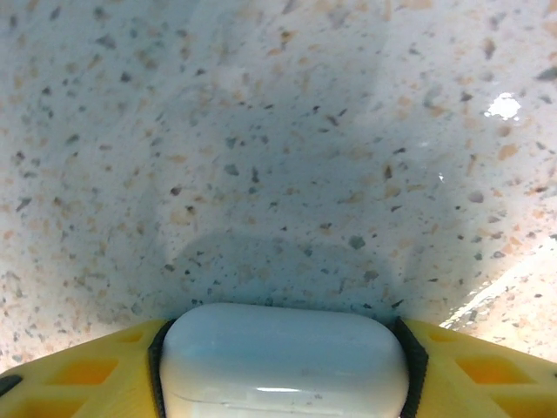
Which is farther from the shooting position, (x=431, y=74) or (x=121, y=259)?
(x=121, y=259)

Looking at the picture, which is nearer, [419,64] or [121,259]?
[419,64]

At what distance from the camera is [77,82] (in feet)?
0.227

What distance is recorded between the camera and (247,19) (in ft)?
0.207

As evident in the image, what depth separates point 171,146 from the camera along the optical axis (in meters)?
0.074

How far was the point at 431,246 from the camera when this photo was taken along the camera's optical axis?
0.263 feet

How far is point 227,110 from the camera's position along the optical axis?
2.76 inches

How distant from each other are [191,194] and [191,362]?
37 millimetres

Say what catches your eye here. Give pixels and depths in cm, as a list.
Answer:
- white case (283, 348): 7.4 cm
- tabletop (278, 131): 7.1 cm

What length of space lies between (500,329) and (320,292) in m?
0.049

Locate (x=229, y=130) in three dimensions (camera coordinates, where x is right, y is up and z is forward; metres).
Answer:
(-0.011, 0.017, 0.072)

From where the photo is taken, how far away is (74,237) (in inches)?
3.32

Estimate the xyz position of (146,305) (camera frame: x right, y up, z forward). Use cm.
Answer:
(-3.6, -2.5, 9.2)

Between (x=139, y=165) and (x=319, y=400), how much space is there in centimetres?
6.5

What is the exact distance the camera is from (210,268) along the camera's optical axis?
86 mm

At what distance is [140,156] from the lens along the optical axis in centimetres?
7.5

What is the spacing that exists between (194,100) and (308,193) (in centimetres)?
3.1
